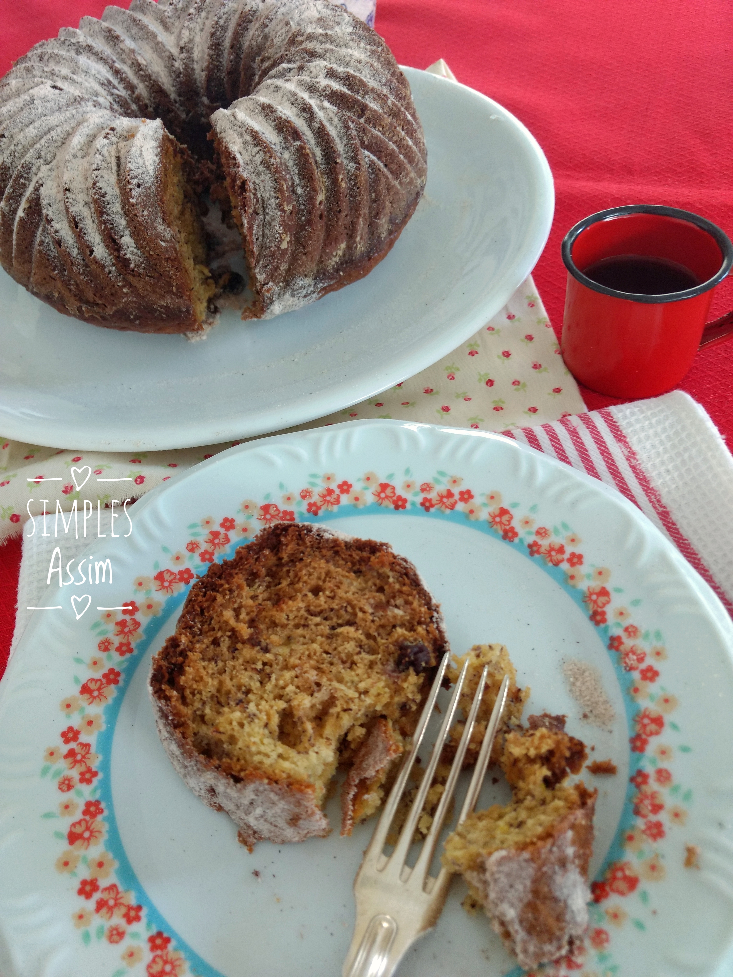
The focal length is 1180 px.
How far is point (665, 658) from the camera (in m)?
0.301
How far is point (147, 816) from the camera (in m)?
0.296
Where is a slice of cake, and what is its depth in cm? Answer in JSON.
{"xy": [296, 679], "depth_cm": 30.4}
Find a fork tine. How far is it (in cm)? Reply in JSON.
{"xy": [476, 777], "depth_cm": 28.3}
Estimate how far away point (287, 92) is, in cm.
39.7
